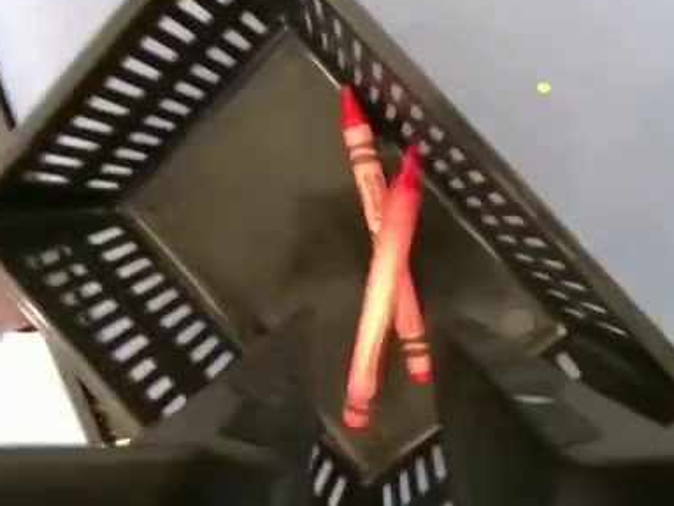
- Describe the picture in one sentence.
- Two red crayons lie crossed in a dark plastic basket with slotted sides, with dark gripper fingers blurred in the foreground.
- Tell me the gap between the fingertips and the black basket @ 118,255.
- 0.103 m
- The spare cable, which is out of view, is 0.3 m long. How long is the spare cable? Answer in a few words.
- 0.3 m
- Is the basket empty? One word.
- No
